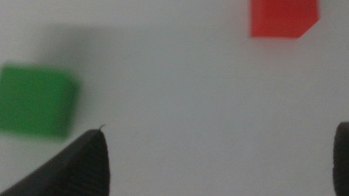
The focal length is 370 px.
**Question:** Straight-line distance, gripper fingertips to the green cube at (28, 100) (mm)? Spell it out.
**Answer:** Two hundred fifteen millimetres

